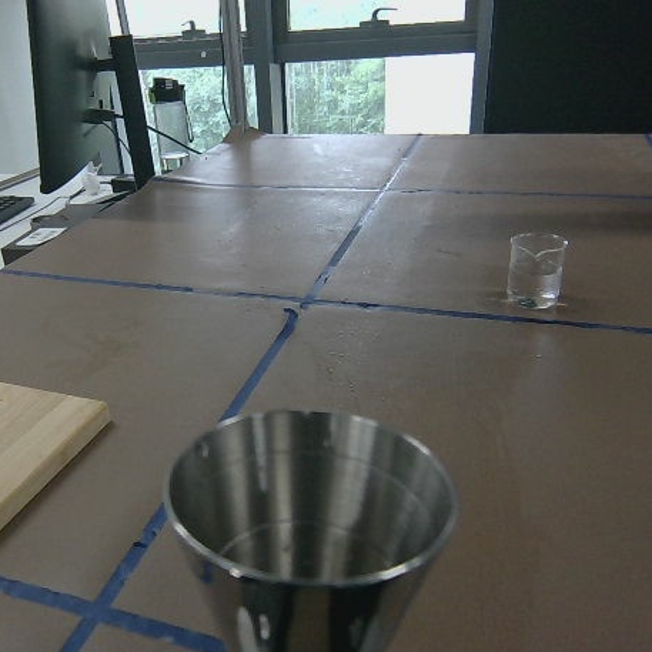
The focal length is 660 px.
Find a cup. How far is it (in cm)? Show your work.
Location: (538, 253)
Edge pixels: (530, 308), (540, 233)
Apparent size = sqrt((540 - 530)^2 + (308 - 233)^2) = 76 px
Actual size: about 7.2 cm
Depth = focal length * actual size / apparent size = 660 * 7.2 / 76 = 62.5 cm
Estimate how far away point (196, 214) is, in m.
0.966
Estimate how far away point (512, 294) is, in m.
0.642
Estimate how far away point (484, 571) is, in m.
0.359
